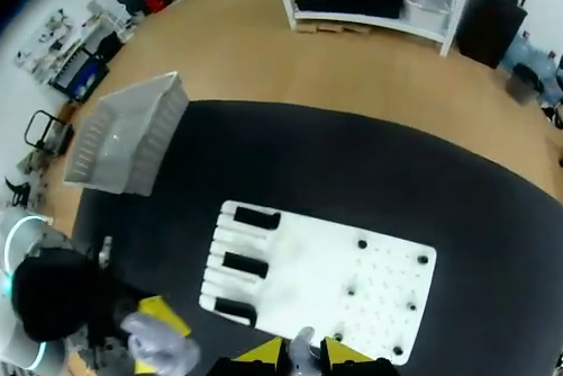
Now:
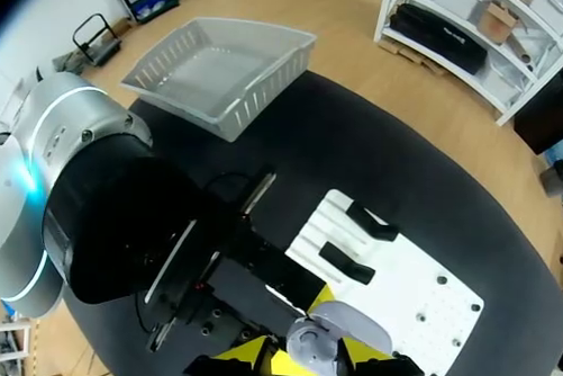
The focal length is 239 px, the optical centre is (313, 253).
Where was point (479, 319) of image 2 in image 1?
[435, 270]
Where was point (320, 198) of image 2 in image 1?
[218, 214]
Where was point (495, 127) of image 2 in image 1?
[441, 60]
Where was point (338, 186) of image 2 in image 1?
[233, 195]
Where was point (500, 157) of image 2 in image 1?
[456, 87]
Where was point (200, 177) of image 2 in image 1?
[137, 234]
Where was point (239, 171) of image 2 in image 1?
[160, 217]
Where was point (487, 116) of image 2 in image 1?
[429, 52]
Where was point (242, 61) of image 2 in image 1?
[144, 119]
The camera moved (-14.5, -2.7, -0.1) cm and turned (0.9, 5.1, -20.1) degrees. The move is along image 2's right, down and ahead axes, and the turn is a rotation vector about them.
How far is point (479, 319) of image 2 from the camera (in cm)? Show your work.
Same point in image 1: (435, 270)
Lens distortion: too large to triangulate
Estimated depth ≈ 30.2 cm
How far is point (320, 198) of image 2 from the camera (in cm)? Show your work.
Same point in image 1: (218, 214)
Lens distortion: too large to triangulate
Estimated depth ≈ 31.8 cm
